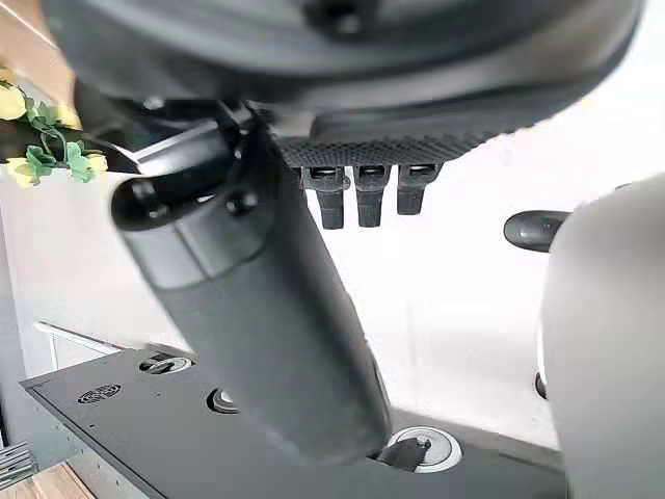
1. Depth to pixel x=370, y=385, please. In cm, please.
8.3 cm
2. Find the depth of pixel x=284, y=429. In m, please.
0.076 m
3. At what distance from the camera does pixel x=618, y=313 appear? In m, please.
0.110 m
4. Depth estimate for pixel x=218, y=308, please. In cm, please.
6.1 cm
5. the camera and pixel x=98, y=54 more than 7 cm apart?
no
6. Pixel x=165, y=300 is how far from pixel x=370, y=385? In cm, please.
5.4 cm
